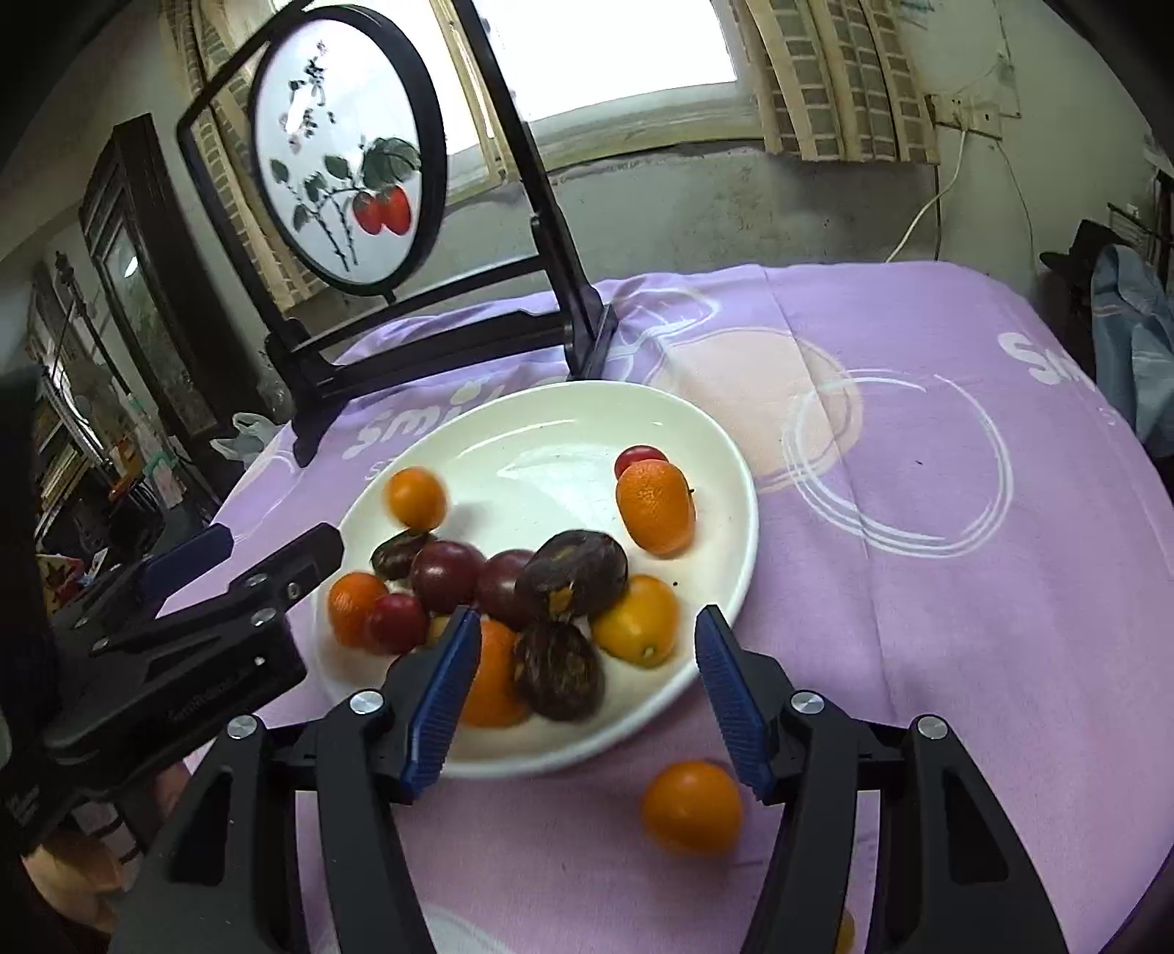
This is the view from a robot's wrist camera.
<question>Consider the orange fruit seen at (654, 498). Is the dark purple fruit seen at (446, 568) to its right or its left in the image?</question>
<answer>left</answer>
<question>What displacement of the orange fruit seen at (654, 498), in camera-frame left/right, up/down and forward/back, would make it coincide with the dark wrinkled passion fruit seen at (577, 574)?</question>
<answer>left 0.033m, down 0.027m and back 0.045m</answer>
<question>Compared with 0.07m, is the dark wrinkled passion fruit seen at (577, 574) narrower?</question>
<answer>yes</answer>
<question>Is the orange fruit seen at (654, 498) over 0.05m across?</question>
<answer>no</answer>
